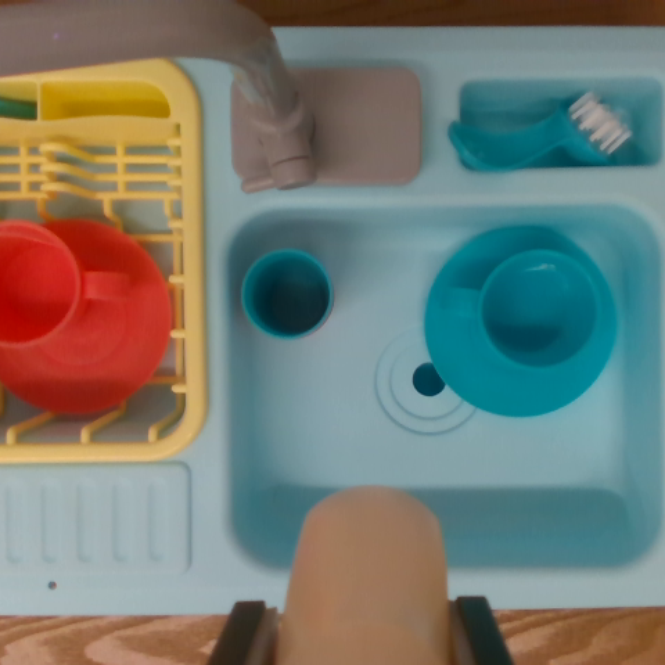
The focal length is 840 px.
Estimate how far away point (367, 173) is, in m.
0.375
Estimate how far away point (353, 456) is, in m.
0.453
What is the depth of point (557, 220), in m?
0.424
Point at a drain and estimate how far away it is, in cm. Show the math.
Pixel: (416, 398)
Edges: (388, 347), (444, 431)
Size in the image = sqrt((444 - 388)^2 + (431 - 347)^2) = 101 px
True size: about 5.4 cm
Depth = focal length * true size / size in the image = 840 * 5.4 / 101 = 44.9 cm
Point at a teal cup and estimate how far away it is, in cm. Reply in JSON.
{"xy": [286, 287], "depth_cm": 43.6}
